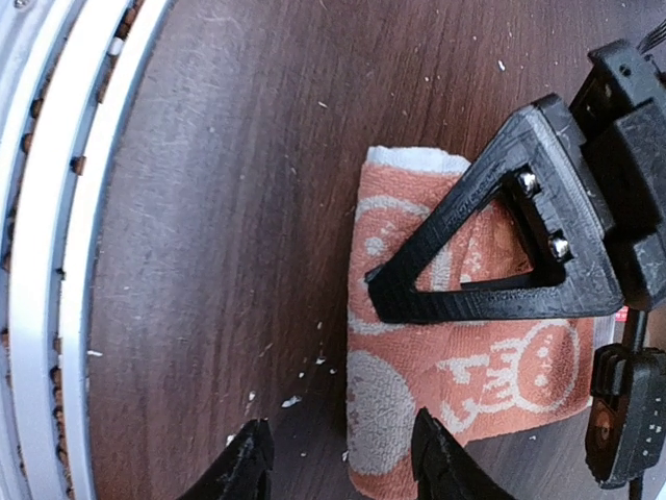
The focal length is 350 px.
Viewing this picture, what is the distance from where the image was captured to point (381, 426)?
11.0cm

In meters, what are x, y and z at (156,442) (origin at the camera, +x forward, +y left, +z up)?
(0.125, 0.080, -0.085)

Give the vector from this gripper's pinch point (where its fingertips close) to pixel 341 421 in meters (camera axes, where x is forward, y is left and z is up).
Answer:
(0.052, 0.000, -0.022)

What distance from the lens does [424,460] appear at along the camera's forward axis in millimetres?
85

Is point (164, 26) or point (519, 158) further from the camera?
point (164, 26)

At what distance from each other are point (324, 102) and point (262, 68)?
28 mm

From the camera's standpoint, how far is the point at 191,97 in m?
0.119

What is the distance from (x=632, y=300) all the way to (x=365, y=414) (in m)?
0.092

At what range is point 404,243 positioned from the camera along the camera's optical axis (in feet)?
0.362

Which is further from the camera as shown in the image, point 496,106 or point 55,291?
point 496,106

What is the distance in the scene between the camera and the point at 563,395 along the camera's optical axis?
0.473 feet

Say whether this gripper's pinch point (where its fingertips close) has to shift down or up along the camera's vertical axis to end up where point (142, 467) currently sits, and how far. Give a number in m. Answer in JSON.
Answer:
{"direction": "down", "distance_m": 0.046}

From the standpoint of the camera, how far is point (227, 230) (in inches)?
4.99

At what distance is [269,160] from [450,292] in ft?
0.261

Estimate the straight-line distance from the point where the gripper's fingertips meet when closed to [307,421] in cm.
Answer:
5.4

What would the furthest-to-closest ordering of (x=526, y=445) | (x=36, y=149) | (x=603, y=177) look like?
(x=526, y=445), (x=36, y=149), (x=603, y=177)

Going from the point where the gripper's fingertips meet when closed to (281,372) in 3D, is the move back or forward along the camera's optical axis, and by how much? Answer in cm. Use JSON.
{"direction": "forward", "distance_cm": 4.4}

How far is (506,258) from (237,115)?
0.123 m

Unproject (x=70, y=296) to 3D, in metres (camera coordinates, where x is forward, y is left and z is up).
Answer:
(0.112, 0.107, -0.019)

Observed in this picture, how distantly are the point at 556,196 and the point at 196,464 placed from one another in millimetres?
172

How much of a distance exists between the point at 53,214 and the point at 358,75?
5.37 inches

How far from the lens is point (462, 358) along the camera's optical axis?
0.453 ft

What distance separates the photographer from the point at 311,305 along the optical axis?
136 mm

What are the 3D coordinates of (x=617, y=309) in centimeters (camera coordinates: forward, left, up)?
(7.5, -7.7, -1.7)

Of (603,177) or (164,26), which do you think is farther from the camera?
(164,26)

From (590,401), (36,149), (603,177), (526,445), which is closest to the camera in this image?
(603,177)

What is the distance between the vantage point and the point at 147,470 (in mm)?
124
